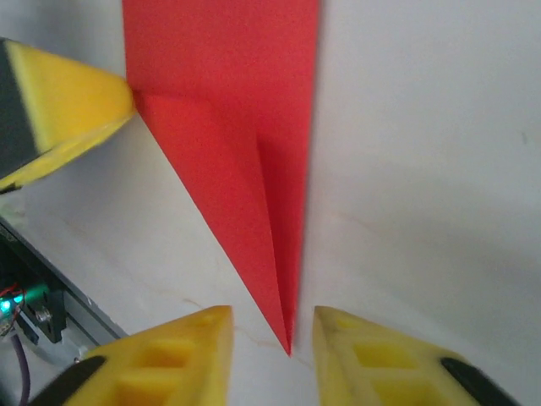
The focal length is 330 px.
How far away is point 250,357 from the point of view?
15.4 cm

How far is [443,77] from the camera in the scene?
82 millimetres

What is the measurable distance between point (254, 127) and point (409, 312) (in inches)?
3.15

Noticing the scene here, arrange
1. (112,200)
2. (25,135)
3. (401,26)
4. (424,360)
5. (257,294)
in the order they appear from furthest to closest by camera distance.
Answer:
(112,200), (257,294), (25,135), (401,26), (424,360)

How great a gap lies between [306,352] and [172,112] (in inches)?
4.46

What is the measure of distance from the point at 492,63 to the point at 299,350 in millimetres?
116

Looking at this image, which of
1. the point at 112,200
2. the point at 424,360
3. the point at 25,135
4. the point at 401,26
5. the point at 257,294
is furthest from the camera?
the point at 112,200

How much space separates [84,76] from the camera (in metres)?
0.119

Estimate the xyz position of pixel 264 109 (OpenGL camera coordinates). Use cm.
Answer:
(-0.2, 3.2, -11.4)

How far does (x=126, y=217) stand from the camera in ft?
0.610

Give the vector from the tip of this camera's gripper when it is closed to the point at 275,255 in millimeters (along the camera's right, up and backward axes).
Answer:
(1, 13, -34)

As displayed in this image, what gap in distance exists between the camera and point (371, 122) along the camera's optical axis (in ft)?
0.313

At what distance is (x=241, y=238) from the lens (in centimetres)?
13.7

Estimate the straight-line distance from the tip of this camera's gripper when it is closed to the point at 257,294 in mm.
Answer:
46

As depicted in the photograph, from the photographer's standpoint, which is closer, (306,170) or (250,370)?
(306,170)

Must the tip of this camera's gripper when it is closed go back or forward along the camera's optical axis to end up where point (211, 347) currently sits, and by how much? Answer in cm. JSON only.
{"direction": "back", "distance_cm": 2.6}

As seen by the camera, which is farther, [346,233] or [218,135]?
[218,135]

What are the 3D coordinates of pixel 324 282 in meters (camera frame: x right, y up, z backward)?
(0.020, -0.029, -0.119)

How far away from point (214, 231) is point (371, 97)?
0.086m

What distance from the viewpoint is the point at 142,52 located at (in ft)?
0.468

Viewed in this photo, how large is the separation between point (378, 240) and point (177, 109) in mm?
96

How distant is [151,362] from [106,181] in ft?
0.468

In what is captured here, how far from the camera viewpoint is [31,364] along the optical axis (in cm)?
39.5

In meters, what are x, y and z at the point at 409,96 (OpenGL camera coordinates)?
(0.037, 0.028, -0.088)

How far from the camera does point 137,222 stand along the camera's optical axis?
0.181 meters

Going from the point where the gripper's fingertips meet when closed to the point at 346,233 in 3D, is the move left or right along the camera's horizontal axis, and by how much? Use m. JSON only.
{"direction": "right", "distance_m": 0.024}

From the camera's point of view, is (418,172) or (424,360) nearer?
(424,360)
